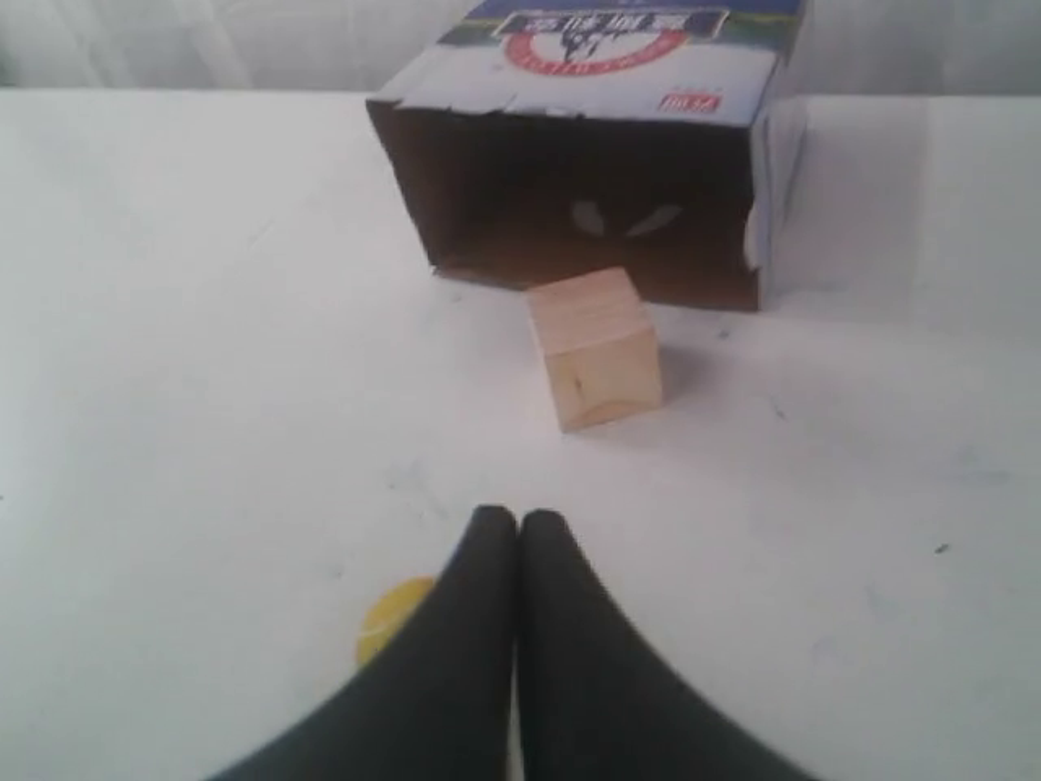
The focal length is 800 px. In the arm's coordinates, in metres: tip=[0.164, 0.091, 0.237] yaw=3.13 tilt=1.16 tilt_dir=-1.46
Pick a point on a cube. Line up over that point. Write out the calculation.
Cube: at (596, 347)
Spot straight below the gripper: below the image
Gap right in the image ≈ -0.002 m
Gap up in the image ≈ 0.232 m
Image right, in the arm's axes = (cos(yaw), sin(yaw)) = (cos(3.13), sin(3.13)) = (-1.000, 0.012)
Image up, in the arm's axes = (-sin(yaw), cos(yaw)) = (-0.012, -1.000)
Move = gap right × image right + gap up × image up = -0.002 × (-1.000, 0.012) + 0.232 × (-0.012, -1.000) = (-0.001, -0.232) m
New position = tip + move = (0.164, 0.091) + (-0.001, -0.232) = (0.163, -0.141) m
Length of the move = √((-0.001)² + (-0.232)²) = 0.232 m
Lined up before moving (within 0.02 m)? 0.232 ≥ 0.02, so no
